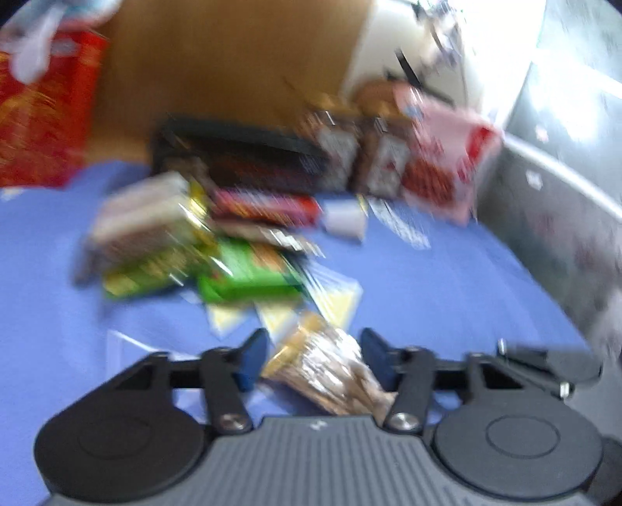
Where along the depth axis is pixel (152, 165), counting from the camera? I'd say 0.250 metres.
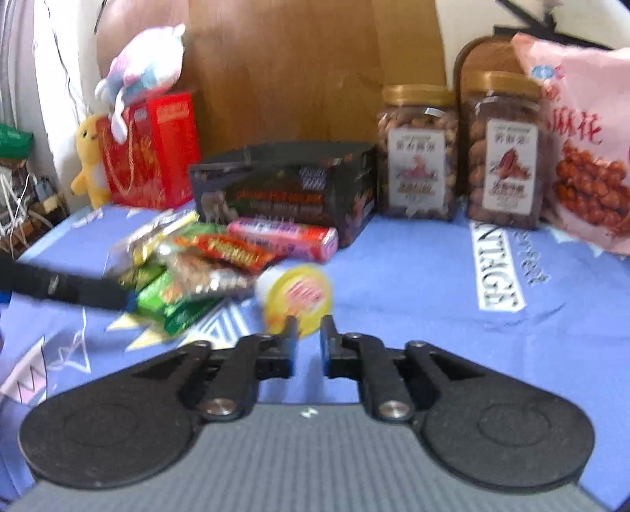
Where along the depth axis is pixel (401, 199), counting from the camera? I'd say 0.327 metres.
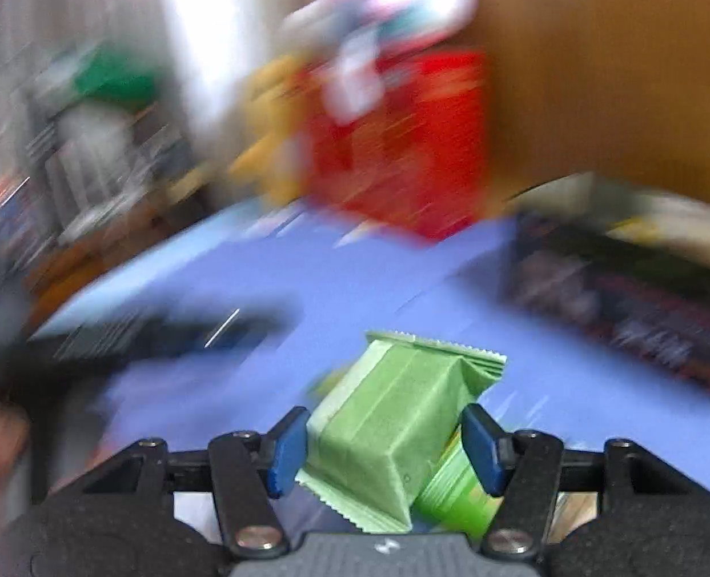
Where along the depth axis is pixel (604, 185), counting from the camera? I'd say 0.332 metres.
